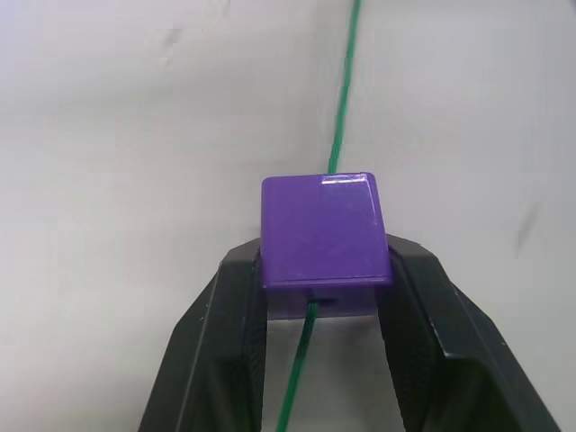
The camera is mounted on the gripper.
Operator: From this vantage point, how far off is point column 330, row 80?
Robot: 13.5 centimetres.
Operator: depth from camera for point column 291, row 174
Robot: 11.9 centimetres.
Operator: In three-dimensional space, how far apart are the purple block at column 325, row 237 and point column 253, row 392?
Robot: 3.5 centimetres.
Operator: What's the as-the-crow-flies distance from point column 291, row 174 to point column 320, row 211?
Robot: 3.9 centimetres.
